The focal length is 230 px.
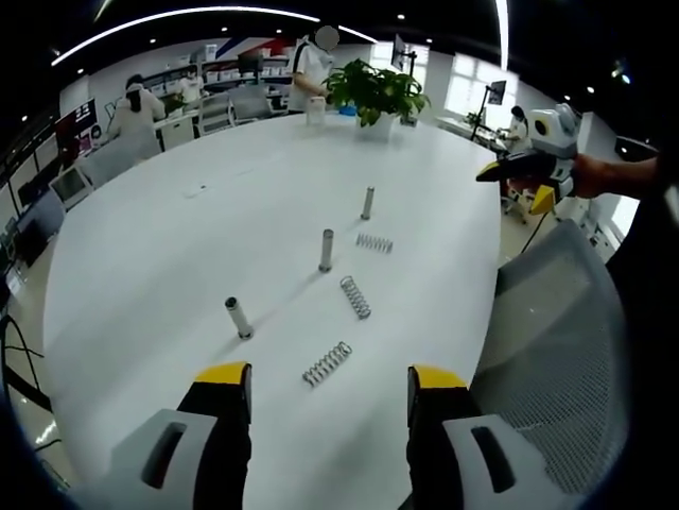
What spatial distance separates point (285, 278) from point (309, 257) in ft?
0.151

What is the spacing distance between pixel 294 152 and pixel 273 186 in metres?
0.235

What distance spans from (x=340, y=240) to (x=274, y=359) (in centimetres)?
19.1

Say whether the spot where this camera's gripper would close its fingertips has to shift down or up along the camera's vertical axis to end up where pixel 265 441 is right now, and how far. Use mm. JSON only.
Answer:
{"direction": "down", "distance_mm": 91}

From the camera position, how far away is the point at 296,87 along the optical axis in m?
1.171

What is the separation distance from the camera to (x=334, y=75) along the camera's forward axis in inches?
23.77

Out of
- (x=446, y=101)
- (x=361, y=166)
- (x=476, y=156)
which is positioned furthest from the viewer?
(x=446, y=101)

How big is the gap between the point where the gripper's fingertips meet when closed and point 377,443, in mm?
106

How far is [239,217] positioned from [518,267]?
479 mm

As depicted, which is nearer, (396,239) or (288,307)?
(288,307)

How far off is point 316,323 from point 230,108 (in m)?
3.100

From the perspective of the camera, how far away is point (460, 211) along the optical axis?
0.431 m

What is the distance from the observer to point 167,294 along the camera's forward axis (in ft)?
0.754

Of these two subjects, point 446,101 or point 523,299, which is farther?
point 446,101

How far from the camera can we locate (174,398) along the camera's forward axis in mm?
148

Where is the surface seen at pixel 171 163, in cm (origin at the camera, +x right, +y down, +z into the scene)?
(-56.1, -35.2, 56.9)

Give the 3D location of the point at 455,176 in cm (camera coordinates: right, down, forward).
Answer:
(38.6, -27.8, 59.6)

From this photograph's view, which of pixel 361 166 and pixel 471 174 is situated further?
pixel 471 174

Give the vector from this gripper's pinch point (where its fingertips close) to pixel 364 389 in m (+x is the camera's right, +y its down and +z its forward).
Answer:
(0.025, 0.056, 0.068)

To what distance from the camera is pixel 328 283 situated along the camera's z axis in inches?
10.53

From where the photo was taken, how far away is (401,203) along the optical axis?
1.375 feet

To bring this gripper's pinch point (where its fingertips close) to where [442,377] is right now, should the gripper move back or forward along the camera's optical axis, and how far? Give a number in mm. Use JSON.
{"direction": "back", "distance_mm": 30}

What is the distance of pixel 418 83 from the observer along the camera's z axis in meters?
0.550

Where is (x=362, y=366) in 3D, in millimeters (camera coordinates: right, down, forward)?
(28, 97, 199)

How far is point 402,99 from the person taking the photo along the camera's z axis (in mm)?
606

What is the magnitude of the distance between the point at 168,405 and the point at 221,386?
0.501 feet

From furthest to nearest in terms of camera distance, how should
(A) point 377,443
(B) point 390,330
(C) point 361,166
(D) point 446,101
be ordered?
1. (D) point 446,101
2. (C) point 361,166
3. (B) point 390,330
4. (A) point 377,443
